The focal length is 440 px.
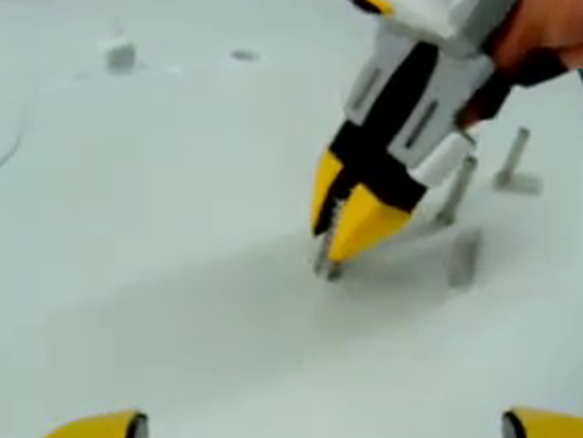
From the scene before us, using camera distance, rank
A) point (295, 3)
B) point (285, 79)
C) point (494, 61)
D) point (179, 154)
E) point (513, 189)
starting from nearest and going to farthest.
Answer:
point (494, 61) → point (179, 154) → point (513, 189) → point (285, 79) → point (295, 3)

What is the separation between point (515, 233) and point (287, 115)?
246 millimetres

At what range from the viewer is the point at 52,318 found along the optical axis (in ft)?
0.702

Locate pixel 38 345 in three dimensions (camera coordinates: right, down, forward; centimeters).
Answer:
(-13.5, 6.7, 19.9)

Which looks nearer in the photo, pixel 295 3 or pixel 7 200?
pixel 7 200

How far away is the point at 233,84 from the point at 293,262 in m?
0.272

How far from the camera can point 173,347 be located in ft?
0.710

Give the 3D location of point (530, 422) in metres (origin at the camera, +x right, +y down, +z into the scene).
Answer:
(0.057, 0.050, 0.088)

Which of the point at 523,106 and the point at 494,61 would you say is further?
the point at 523,106

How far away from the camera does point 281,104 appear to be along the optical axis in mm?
447

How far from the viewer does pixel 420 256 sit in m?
0.299

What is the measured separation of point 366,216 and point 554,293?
7.23 inches

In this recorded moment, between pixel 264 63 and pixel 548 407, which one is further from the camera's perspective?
pixel 264 63

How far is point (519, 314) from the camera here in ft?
0.876

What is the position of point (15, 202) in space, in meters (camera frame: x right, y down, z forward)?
(-0.202, -0.011, 0.276)

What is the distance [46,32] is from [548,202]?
2.322 ft

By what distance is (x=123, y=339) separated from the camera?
0.215m

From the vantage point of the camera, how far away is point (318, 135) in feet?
1.343

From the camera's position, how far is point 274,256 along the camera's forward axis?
0.279 metres

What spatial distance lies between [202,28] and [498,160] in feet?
1.548

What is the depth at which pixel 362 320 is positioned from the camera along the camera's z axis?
24.9 centimetres

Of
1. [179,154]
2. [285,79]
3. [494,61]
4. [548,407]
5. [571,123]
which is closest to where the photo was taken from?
[494,61]

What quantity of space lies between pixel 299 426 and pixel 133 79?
1.324ft
